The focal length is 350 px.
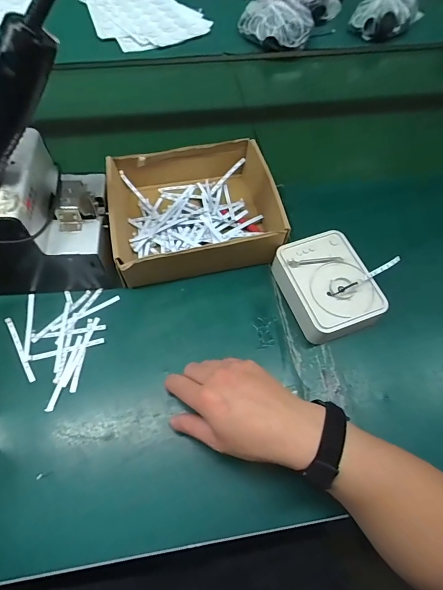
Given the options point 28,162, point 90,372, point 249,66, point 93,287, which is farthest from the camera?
point 249,66

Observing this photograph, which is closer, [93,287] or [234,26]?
[93,287]

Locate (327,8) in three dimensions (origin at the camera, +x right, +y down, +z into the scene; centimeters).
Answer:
(24.7, -66.7, 80.2)

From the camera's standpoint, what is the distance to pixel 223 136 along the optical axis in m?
0.675

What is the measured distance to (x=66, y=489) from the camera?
35.1cm

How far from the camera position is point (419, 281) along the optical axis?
0.755m

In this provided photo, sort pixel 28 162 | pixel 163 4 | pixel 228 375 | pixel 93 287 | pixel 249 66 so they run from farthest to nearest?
pixel 163 4, pixel 249 66, pixel 93 287, pixel 28 162, pixel 228 375

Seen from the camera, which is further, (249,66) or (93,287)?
(249,66)

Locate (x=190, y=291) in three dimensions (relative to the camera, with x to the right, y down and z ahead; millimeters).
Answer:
(-41, -4, 450)

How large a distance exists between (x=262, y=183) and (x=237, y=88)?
1.170 ft

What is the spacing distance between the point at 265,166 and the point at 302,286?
171mm

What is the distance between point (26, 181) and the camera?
34.6 cm

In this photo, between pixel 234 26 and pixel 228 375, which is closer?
pixel 228 375

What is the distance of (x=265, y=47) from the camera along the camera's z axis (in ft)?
2.435

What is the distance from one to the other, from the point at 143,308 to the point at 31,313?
13.8cm

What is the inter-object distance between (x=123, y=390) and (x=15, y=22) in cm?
33.7

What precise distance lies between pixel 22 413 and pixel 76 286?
16.1 cm

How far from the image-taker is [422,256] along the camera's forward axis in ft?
2.249

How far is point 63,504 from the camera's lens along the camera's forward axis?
1.137 ft

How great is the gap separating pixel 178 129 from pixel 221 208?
0.323m

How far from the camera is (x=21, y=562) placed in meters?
0.323

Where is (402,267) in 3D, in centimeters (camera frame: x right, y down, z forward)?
(39.7, -6.1, 75.9)

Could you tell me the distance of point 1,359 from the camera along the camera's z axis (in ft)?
1.328
